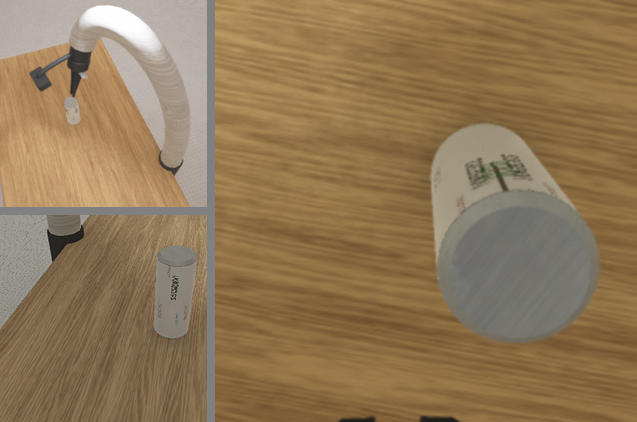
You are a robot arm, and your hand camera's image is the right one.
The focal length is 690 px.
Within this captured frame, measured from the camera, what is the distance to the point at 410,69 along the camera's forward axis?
13.18 inches

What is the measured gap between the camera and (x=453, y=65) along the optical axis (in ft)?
1.097

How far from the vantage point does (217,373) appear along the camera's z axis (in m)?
0.383

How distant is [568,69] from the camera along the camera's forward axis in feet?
1.101

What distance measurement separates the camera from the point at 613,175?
1.154 ft
